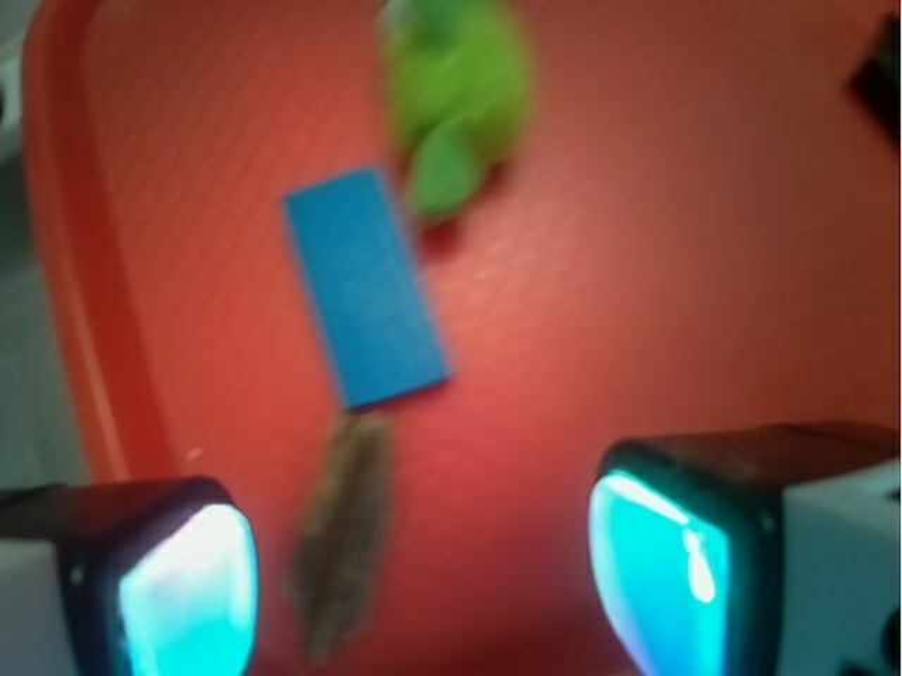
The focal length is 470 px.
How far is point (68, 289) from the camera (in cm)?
12.6
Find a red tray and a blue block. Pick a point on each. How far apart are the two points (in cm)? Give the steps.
Red tray: at (678, 264), depth ~ 13.4 cm
Blue block: at (358, 266), depth ~ 12.3 cm
Gap in the image plane ~ 9.2 cm
Depth gap = 13.4 - 12.3 = 1.1 cm
Distance = sqrt(gap in the image plane**2 + depth gap**2) = sqrt(9.2**2 + 1.1**2) = 9.3 cm
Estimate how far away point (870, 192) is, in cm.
13.3
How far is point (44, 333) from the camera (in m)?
0.149
